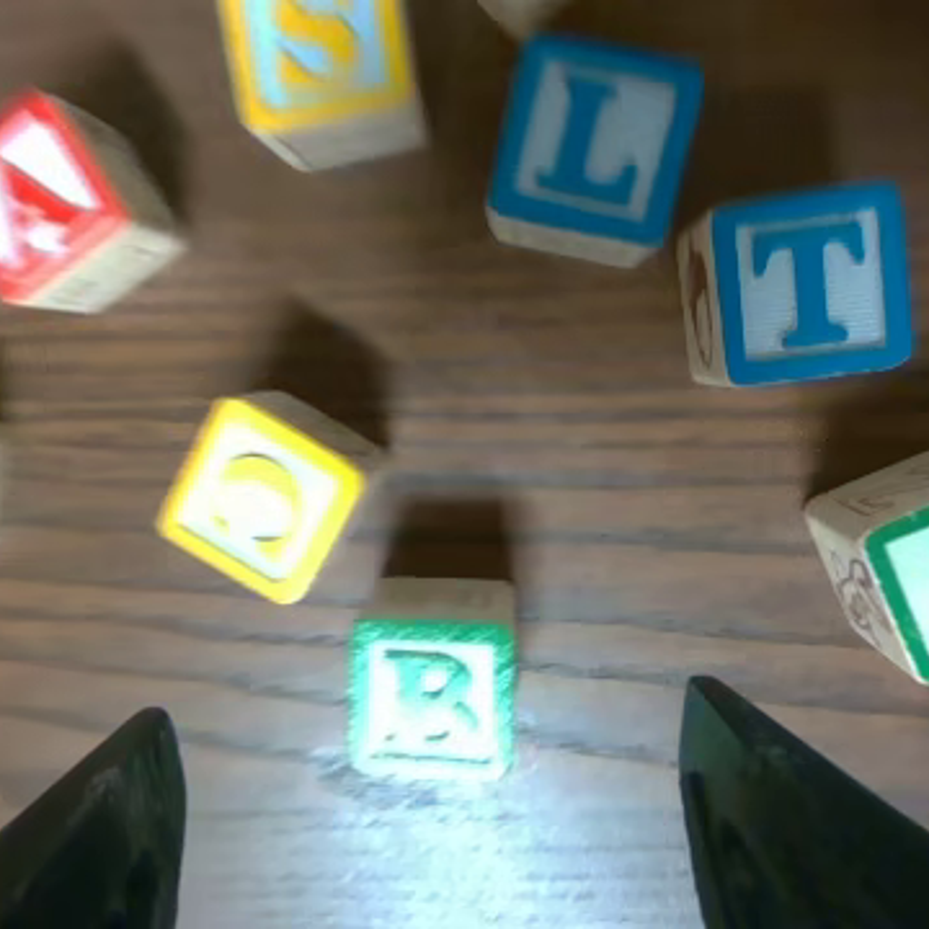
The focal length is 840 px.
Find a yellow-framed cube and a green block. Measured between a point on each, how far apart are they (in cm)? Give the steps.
Yellow-framed cube: pixel (269, 489), depth ≈ 15.3 cm
Green block: pixel (434, 669), depth ≈ 15.2 cm
Difference in the image plane ≈ 4.4 cm
Depth difference = 15.3 - 15.2 = 0.1 cm
Distance = √(difference in the image plane² + depth difference²) = √(4.4² + 0.1²) = 4.4 cm
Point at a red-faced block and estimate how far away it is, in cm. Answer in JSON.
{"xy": [45, 192], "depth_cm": 15.3}
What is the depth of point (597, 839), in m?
0.18
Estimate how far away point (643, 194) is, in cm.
13.9
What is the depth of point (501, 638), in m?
0.15
